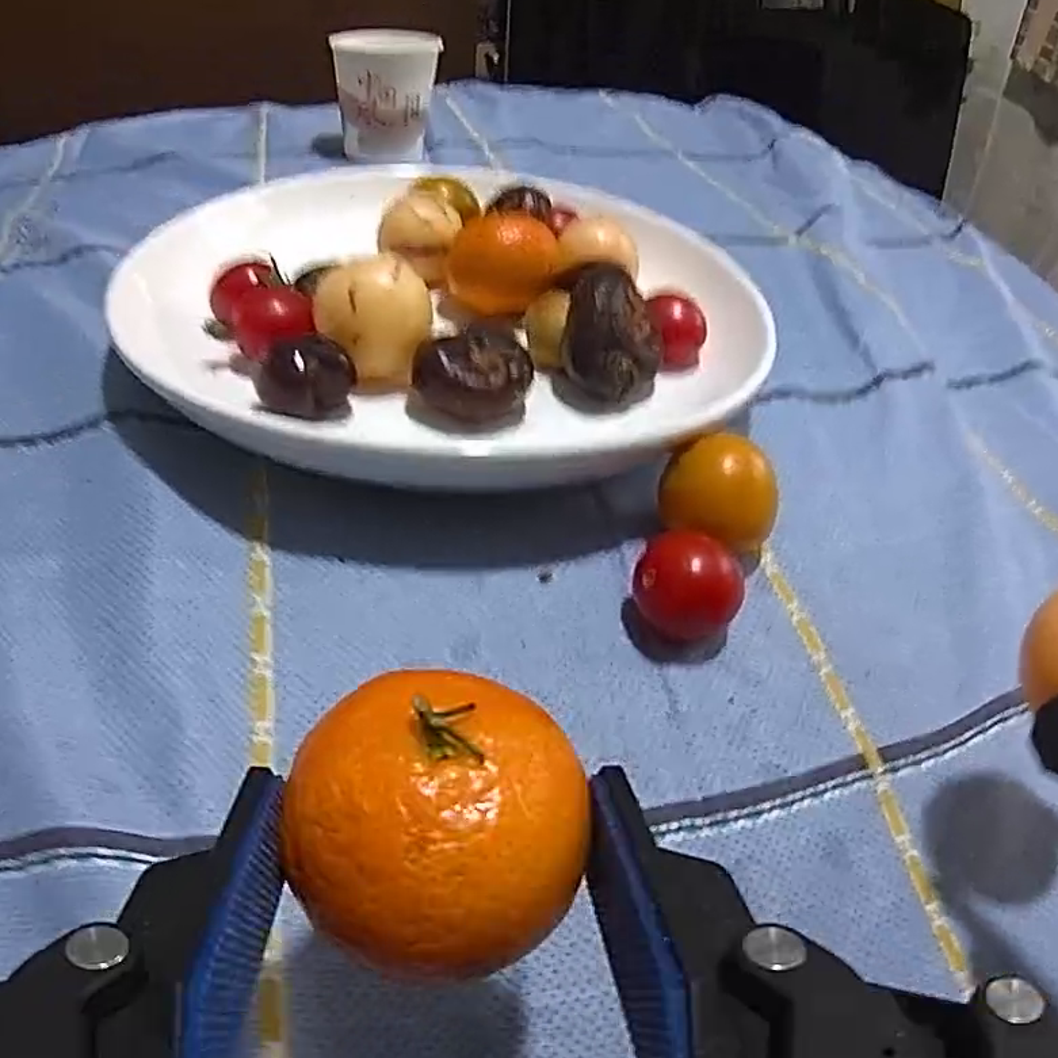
[request] What is the direct line distance between the paper cup at (385, 95) and the white plate at (175, 301) (centimetres)?
[reply] 25.7 cm
[request] What's the actual width across the red tomato at (686, 581) (centimetres)?
[reply] 3.0 cm
[request] Need the farther of the orange tangerine at (435, 822) and the white plate at (175, 301) from the camera.
[reply] the white plate
[request] I'm trying to figure out if the red tomato at (686, 581) or the paper cup at (385, 95) is closer to the camera. Which?
[reply] the red tomato
[request] How far from the camera would you say the orange tomato at (717, 491) is (centimetres)?
[reply] 22.8 cm
